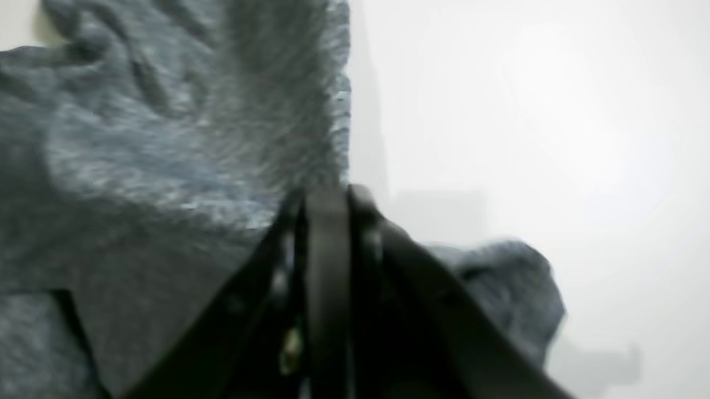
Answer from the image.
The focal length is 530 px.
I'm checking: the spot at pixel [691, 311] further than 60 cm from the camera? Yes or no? no
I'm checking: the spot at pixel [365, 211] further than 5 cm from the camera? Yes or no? yes
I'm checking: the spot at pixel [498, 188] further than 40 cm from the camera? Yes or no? no
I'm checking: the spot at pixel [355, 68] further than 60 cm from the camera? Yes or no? no
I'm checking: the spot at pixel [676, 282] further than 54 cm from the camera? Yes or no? no
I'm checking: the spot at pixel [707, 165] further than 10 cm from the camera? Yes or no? yes
